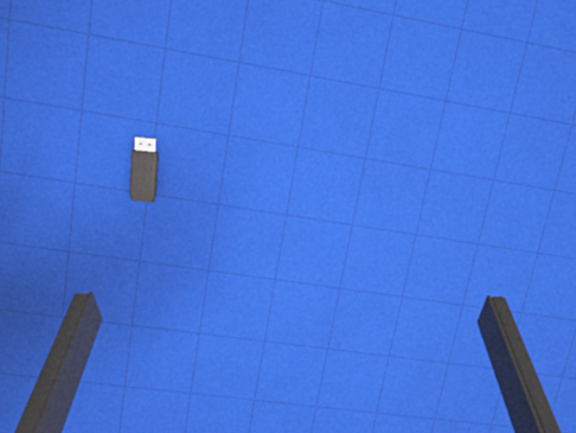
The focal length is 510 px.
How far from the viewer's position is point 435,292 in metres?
0.407

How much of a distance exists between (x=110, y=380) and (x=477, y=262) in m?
0.306

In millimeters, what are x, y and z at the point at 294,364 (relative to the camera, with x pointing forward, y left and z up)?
(409, -5, -120)

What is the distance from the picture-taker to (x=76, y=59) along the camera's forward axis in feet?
1.150

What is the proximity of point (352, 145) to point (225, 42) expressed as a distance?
0.385 ft

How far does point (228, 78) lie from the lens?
1.186 ft

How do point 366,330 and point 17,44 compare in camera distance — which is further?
point 366,330

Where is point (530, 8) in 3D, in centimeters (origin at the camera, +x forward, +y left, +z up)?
(37.1, -17.8, 15.2)

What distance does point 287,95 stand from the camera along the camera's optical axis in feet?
1.205

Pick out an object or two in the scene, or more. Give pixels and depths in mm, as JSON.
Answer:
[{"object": "plug", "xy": [144, 171], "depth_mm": 361}]

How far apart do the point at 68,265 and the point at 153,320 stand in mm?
76

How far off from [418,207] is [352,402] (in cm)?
17.2

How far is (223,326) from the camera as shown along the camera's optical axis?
0.397 meters

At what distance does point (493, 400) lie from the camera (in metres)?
0.432

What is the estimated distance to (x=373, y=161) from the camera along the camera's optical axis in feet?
1.255

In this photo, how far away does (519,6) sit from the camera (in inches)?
14.55

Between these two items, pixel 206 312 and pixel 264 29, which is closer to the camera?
pixel 264 29

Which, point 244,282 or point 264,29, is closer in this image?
point 264,29
